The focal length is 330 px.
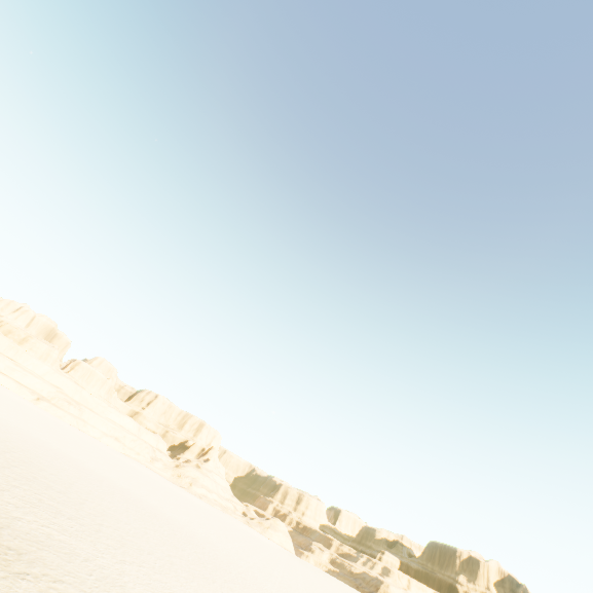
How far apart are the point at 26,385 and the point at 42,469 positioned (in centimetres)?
7226

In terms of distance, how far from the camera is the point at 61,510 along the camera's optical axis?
42.3ft

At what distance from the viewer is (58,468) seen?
20.7 metres

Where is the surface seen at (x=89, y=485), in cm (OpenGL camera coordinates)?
(-1318, -1210, -2108)

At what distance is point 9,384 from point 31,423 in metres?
46.6

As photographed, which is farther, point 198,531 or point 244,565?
point 198,531

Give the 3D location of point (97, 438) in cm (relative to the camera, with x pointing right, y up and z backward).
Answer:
(-4759, -3398, -7891)

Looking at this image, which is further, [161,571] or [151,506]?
[151,506]

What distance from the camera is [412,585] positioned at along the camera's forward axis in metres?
75.8

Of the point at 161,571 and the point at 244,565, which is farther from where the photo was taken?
the point at 244,565

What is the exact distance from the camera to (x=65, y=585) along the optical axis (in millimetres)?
7679

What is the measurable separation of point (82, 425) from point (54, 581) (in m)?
86.0

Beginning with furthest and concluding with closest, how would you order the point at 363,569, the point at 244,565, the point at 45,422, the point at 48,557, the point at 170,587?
1. the point at 363,569
2. the point at 45,422
3. the point at 244,565
4. the point at 170,587
5. the point at 48,557

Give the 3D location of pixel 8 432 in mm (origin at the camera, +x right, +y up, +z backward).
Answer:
(-20113, -9516, -23176)

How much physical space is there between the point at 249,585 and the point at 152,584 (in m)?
11.4

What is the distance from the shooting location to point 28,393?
71.3m

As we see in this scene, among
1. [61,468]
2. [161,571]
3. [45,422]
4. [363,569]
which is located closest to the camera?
[161,571]

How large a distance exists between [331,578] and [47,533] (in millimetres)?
77931

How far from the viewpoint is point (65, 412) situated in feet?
241

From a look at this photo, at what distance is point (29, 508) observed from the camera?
36.7 ft

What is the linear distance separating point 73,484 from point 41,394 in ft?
237

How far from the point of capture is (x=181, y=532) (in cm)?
2331

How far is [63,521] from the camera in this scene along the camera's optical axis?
1179 cm
